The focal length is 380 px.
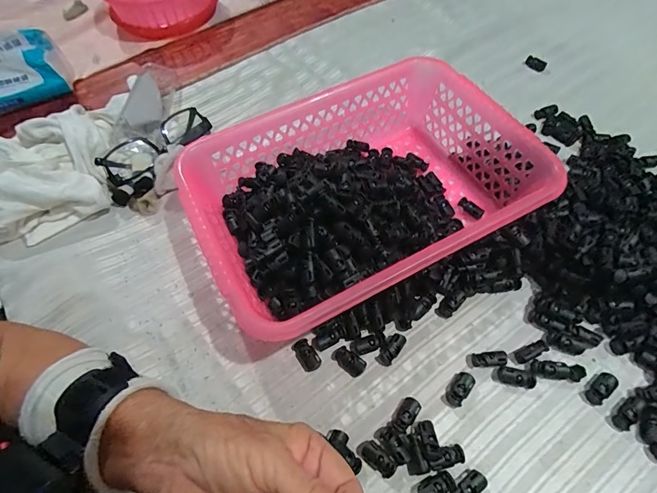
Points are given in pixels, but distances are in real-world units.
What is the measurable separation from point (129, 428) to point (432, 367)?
0.23 m

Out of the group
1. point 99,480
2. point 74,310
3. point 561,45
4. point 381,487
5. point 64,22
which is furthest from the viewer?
point 64,22

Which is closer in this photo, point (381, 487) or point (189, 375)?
point (381, 487)

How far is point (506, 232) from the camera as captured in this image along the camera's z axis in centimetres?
34.2

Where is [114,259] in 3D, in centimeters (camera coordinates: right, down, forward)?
(-21.6, 1.3, 38.8)

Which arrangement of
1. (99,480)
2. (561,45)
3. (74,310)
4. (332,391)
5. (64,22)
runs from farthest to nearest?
1. (64,22)
2. (561,45)
3. (74,310)
4. (332,391)
5. (99,480)

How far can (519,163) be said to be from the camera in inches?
13.96

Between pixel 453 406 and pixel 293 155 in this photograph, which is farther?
pixel 293 155

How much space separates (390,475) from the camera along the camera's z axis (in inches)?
10.98

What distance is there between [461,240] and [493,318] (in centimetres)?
9.2

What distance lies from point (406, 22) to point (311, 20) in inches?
5.83

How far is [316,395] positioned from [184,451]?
127 millimetres

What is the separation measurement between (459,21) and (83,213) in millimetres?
579

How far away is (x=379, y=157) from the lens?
1.399ft

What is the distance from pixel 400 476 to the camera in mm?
282

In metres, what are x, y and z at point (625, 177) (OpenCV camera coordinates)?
(0.306, -0.071, 0.395)

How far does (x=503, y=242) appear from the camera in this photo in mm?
343

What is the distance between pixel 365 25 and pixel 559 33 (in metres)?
0.28

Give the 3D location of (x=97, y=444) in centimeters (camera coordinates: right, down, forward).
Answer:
(-13.5, 11.6, 22.5)

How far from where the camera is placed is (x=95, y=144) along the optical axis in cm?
42.7

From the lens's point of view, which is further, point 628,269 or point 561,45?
point 561,45

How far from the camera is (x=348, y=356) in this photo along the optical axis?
31.9 cm

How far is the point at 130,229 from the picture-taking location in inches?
16.01
